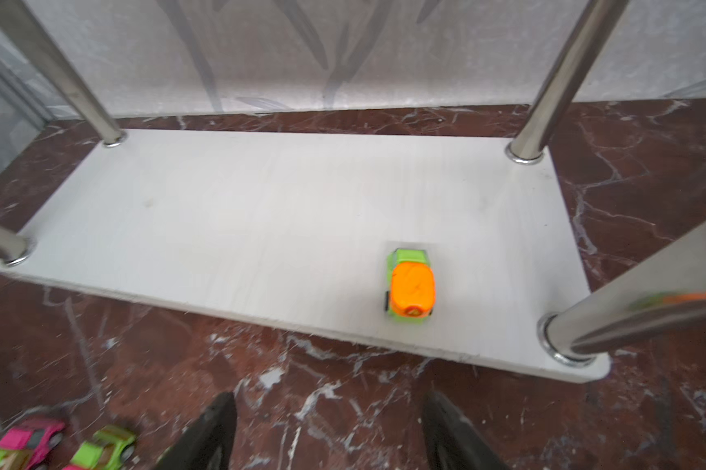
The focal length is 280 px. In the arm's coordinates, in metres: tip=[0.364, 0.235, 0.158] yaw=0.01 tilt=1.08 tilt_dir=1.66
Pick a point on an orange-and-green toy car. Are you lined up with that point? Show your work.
Orange-and-green toy car: at (410, 294)
Going straight down, the gripper lands at: (353, 431)
Error right in the picture ≈ 0.045 m
Error up in the picture ≈ 0.058 m
Picture right, in the arm's axes = (cos(yaw), sin(yaw)) = (cos(0.01), sin(0.01)) = (1.000, 0.010)
Picture up, in the arm's axes = (-sin(yaw), cos(yaw)) = (-0.010, 1.000)
Move = error right × picture right + error up × picture up = 0.045 × (1.000, 0.010) + 0.058 × (-0.010, 1.000) = (0.044, 0.058) m
Target = tip + move = (0.364, 0.235) + (0.044, 0.058) = (0.408, 0.293) m
Distance to move = √(0.044² + 0.058²) = 0.073 m
Lined up (within 0.02 m)? 0.073 ≥ 0.02, so no
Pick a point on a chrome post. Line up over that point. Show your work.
Chrome post: at (601, 14)
Going straight down, the gripper lands at: (353, 431)
Error right in the picture ≈ 0.173 m
Error up in the picture ≈ 0.186 m
Picture right, in the arm's axes = (cos(yaw), sin(yaw)) = (cos(0.01), sin(0.01)) = (1.000, 0.010)
Picture up, in the arm's axes = (-sin(yaw), cos(yaw)) = (-0.010, 1.000)
Move = error right × picture right + error up × picture up = 0.173 × (1.000, 0.010) + 0.186 × (-0.010, 1.000) = (0.171, 0.188) m
Target = tip + move = (0.364, 0.235) + (0.171, 0.188) = (0.535, 0.423) m
Distance to move = √(0.171² + 0.188²) = 0.254 m
Already lined up (within 0.02 m)? 0.254 ≥ 0.02, so no
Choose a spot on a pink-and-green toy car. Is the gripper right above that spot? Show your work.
Pink-and-green toy car: at (13, 466)
Going straight down, the gripper lands at: (353, 431)
Error right in the picture ≈ -0.256 m
Error up in the picture ≈ -0.017 m
Picture right, in the arm's axes = (cos(yaw), sin(yaw)) = (cos(0.01), sin(0.01)) = (1.000, 0.010)
Picture up, in the arm's axes = (-sin(yaw), cos(yaw)) = (-0.010, 1.000)
Move = error right × picture right + error up × picture up = -0.256 × (1.000, 0.010) + (-0.017) × (-0.010, 1.000) = (-0.256, -0.020) m
Target = tip + move = (0.364, 0.235) + (-0.256, -0.020) = (0.108, 0.215) m
Distance to move = √((-0.256)² + (-0.020)²) = 0.257 m
Lined up (within 0.02 m)? 0.257 ≥ 0.02, so no
